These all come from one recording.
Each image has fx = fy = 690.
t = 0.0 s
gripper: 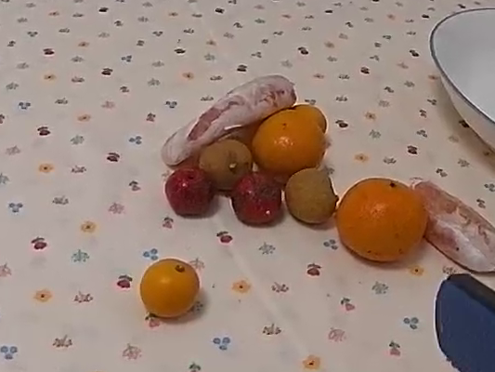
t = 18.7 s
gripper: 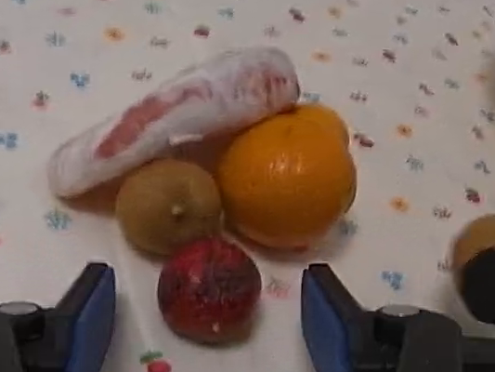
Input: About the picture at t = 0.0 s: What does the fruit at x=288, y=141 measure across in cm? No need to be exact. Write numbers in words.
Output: Four centimetres.
